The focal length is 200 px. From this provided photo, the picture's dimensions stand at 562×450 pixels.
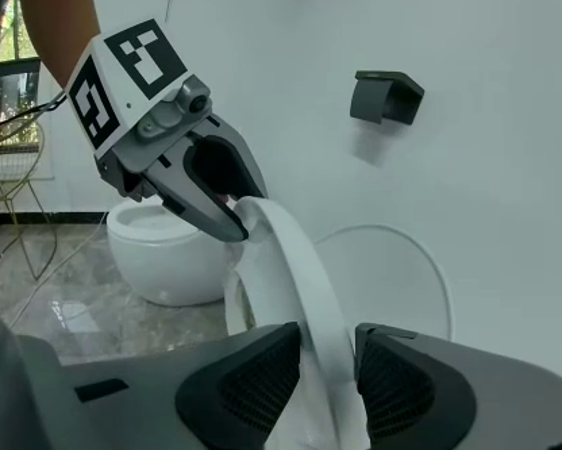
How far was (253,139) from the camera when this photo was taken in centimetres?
146.4

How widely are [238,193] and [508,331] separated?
1.802 ft

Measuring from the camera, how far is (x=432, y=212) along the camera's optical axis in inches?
15.27

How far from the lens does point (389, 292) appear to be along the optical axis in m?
0.218

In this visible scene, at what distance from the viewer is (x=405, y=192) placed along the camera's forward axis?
17.85 inches

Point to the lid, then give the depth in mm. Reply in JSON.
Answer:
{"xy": [403, 289], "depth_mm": 203}

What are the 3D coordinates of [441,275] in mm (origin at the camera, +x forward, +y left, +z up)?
(168, -166, -55)

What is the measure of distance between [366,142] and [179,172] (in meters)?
0.578

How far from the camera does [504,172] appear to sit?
236 mm

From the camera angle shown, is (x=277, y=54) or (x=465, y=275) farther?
(x=277, y=54)

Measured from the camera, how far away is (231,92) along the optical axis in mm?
1222

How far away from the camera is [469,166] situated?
0.990ft

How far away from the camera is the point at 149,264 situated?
750 millimetres

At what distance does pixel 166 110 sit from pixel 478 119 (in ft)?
1.729

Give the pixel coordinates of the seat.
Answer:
[293, 269]

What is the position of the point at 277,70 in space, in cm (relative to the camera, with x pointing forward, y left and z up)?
(117.1, 6.7, 100.8)

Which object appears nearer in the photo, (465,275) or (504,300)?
(504,300)

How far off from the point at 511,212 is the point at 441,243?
0.557 feet

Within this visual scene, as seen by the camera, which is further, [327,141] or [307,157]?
[307,157]
